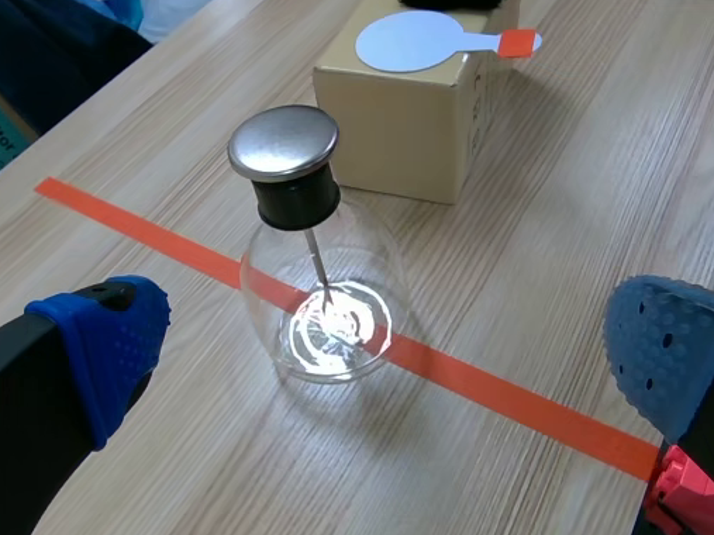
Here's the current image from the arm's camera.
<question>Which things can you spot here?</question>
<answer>I can see a glass vessel with a metal top, a tan box, a white paddle-shaped piece, orange tape, a wood-grain table and two blue gripper fingers.</answer>
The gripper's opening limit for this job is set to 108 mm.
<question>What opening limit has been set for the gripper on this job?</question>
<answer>108 mm</answer>
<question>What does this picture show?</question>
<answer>It shows a clear glass vessel with a metal top standing on a wood-grain table between two blue gripper fingers, with a tan box behind it.</answer>
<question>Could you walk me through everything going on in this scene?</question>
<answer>A clear, rounded glass vessel with a black collar and a shiny metal top stands on a light wood-grain table, over a strip of orange tape. Behind it is a tan box with a flat white paddle-shaped piece on top, marked with an orange patch. Blue textured gripper fingers reach in from the left and right edges.</answer>
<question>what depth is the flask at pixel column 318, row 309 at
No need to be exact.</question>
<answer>288 mm.</answer>
